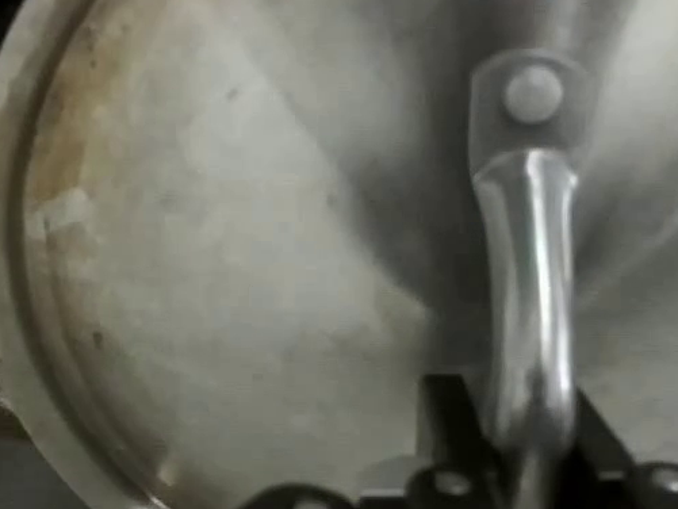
Please give distance of the arched handle seen at (533, 279) from point (532, 155).
A: 2.0 cm
B: 4.0 cm
C: 15.9 cm
D: 8.0 cm
-> A: 2.0 cm
ok so point (677, 298) and the arched handle seen at (533, 279), which one is further away from the camera in this shot
A: point (677, 298)
B: the arched handle seen at (533, 279)
-> A: point (677, 298)
how far away is point (330, 335) from the camera in this shot
A: 33.4 cm
B: 18.3 cm
-> B: 18.3 cm
Give me the range from the camera to point (532, 155).
A: 15.9 cm
B: 7.6 cm
C: 3.6 cm
-> A: 15.9 cm
Quick one: point (611, 471) or point (263, 302), which is farther out from the camera?
A: point (611, 471)
B: point (263, 302)
-> B: point (263, 302)
Find the depth of point (19, 330).
A: 58.3 cm
B: 18.3 cm
C: 32.6 cm
-> B: 18.3 cm
